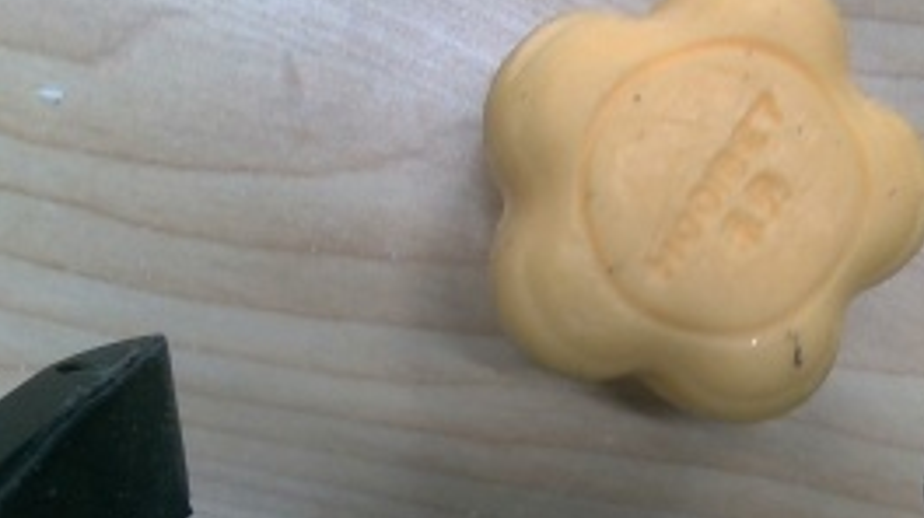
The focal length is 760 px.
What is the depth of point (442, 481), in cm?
13.0
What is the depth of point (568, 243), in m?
0.10
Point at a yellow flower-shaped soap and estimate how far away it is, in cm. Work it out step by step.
Position in the image: (719, 187)
Opposite edges: (494, 274), (916, 133)
Span in the image = sqrt((916 - 494)^2 + (274 - 133)^2) = 445 px
Actual span: about 5.9 cm
Distance from the camera = focal length * actual span / span in the image = 760 * 5.9 / 445 = 10.1 cm
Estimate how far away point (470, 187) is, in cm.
12.5
